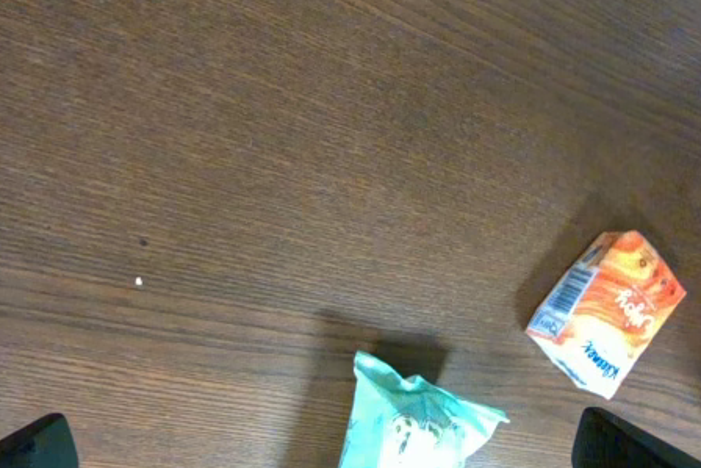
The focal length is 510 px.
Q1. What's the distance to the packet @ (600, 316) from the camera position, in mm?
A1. Roughly 256 mm from the viewpoint.

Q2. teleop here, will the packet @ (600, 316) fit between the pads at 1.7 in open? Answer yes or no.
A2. No

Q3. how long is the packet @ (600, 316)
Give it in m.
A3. My estimate is 0.080 m.

